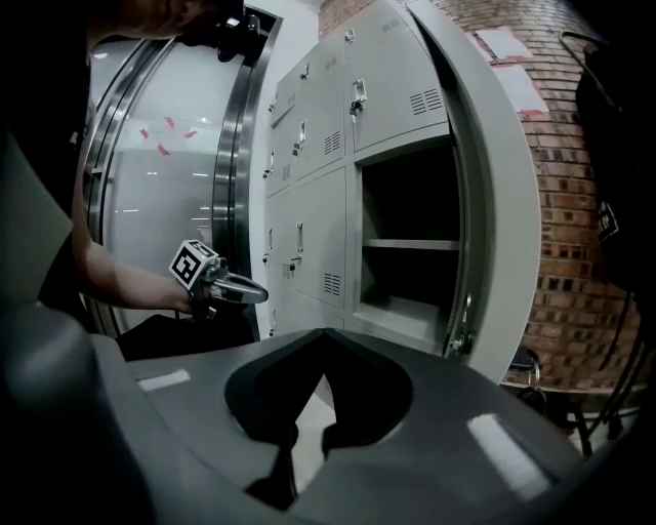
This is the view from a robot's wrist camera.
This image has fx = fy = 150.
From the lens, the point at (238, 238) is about 74.8 cm away.
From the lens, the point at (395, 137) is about 28.5 cm away.
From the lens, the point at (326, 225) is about 46.9 cm away.
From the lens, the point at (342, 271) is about 43.6 cm away.
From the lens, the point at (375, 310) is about 42.7 cm away.
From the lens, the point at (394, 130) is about 28.3 cm away.
